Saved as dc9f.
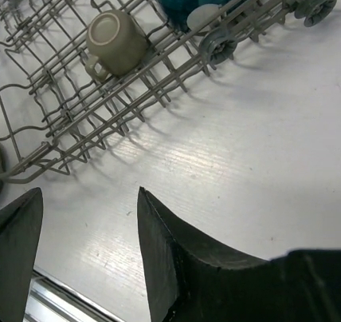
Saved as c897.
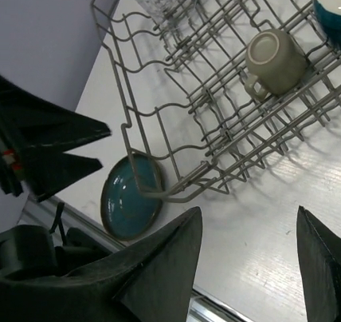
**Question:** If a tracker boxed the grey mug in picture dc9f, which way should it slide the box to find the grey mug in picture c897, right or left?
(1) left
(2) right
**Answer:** 2

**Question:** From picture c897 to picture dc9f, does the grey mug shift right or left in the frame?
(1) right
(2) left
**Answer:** 2

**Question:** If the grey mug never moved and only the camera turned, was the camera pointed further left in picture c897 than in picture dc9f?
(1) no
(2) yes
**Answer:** 2

